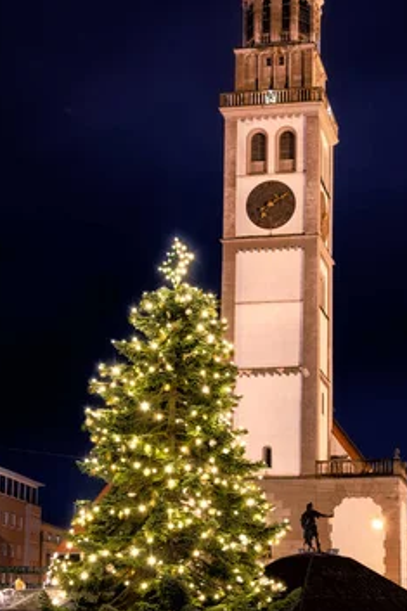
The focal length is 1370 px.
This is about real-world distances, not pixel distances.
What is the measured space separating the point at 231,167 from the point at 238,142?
1.12m

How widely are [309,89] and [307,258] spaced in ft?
24.3

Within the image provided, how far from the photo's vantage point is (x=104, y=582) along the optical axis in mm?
31330

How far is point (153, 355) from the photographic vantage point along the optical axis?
1304 inches

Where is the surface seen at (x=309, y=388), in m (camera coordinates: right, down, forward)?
(4.24, 3.33, 55.03)

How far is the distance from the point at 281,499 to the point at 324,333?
7514 mm

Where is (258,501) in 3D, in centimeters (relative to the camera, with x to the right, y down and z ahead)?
(135, 477, 3352)

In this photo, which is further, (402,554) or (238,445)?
(402,554)

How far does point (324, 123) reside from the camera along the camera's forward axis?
2307 inches

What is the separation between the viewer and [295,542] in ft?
175

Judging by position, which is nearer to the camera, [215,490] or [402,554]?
[215,490]

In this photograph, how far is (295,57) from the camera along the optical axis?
5919 cm

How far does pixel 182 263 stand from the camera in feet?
114

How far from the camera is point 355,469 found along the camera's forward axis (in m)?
55.6

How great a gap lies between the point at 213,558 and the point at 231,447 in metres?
2.67

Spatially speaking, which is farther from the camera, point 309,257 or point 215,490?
point 309,257

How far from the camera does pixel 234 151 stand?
191ft

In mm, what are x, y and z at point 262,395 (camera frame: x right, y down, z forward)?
(2383, 3642, 55560)

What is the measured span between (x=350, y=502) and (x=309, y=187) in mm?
12991

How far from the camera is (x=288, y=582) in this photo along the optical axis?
39150mm

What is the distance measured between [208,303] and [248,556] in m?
6.25
